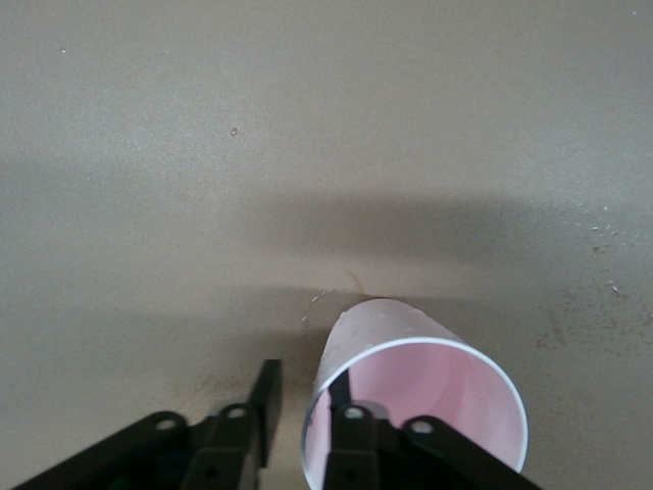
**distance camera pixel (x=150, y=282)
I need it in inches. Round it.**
I'd estimate 8 inches.

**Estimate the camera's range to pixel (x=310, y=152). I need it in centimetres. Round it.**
The depth is 20 centimetres.

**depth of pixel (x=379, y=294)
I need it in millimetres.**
Maybe 208 millimetres.

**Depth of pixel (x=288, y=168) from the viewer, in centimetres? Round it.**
Looks like 20 centimetres.

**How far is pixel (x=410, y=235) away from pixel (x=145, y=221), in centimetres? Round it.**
~14 centimetres

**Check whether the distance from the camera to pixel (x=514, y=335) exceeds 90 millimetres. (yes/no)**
Yes.

